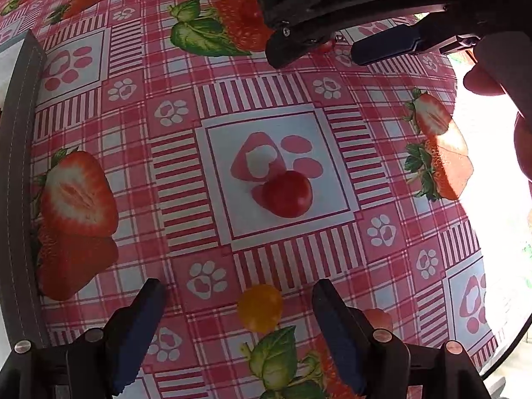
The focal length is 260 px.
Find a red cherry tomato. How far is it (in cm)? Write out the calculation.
Pixel: (287, 194)
Edge pixels: (265, 209), (309, 182)
Apparent size = sqrt((309 - 265)^2 + (209 - 182)^2) = 52 px
True size ≈ 2.4 cm
Depth = focal length * true size / apparent size = 260 * 2.4 / 52 = 12.0 cm
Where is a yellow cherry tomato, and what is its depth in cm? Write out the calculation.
Pixel: (260, 308)
Edge pixels: (237, 304), (282, 311)
Apparent size = sqrt((282 - 237)^2 + (311 - 304)^2) = 46 px
True size ≈ 2.0 cm
Depth = focal length * true size / apparent size = 260 * 2.0 / 46 = 11.3 cm
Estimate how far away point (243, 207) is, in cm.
13.2
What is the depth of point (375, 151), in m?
0.142
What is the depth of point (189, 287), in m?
0.123
